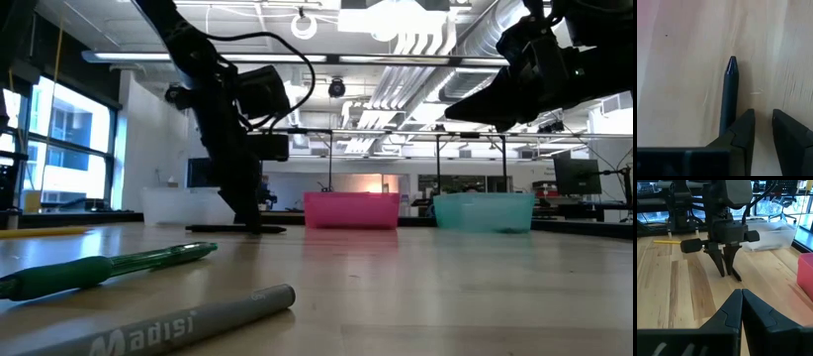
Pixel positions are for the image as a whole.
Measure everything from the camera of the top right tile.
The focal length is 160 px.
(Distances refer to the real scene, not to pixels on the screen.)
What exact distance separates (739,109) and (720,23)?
55mm

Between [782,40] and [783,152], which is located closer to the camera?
[783,152]

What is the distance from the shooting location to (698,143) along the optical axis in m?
0.101

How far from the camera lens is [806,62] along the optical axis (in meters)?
0.093

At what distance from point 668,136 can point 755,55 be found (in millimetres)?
73

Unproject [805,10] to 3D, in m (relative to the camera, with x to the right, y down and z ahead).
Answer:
(0.051, -0.049, 0.094)

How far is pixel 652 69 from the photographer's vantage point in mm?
106

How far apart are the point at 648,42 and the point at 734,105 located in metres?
0.066

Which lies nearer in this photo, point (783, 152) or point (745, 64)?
point (783, 152)

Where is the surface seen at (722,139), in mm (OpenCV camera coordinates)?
(-1, 21, 65)

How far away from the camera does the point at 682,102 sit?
10.2cm

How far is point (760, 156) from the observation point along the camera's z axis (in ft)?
0.310

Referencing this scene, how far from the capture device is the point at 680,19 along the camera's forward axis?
10.5 centimetres

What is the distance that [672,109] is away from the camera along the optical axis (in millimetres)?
103

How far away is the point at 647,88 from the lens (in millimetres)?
106

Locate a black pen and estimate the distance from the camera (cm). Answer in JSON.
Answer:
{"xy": [728, 93], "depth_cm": 9.2}

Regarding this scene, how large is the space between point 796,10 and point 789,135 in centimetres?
7.8
